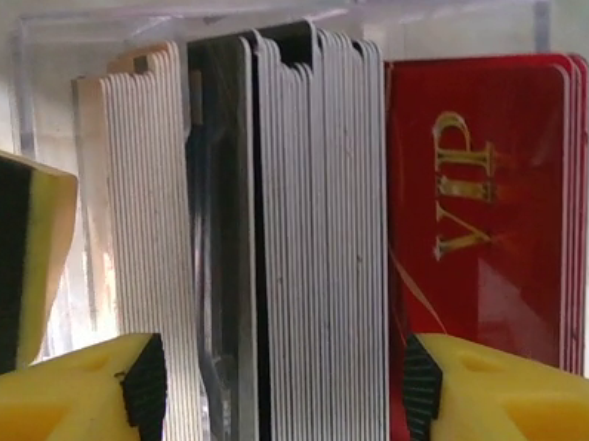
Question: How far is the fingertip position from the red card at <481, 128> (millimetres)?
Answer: 54 millimetres

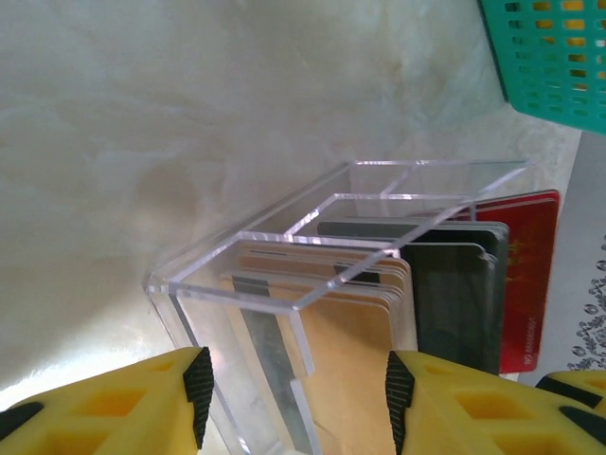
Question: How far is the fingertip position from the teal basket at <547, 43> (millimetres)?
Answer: 209 millimetres

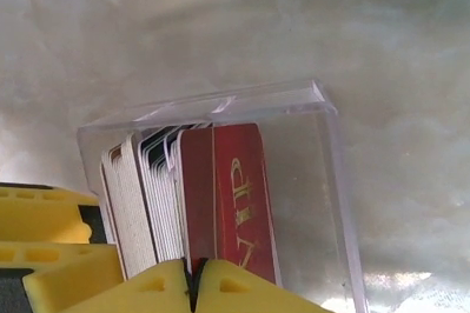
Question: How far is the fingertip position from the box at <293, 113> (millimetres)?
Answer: 95 millimetres

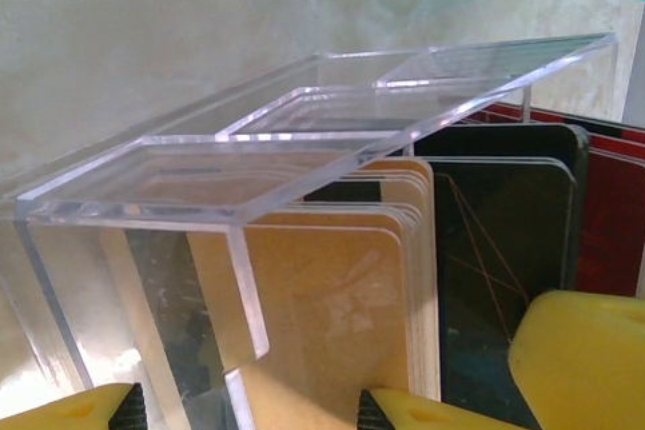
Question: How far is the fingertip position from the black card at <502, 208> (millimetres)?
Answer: 57 millimetres

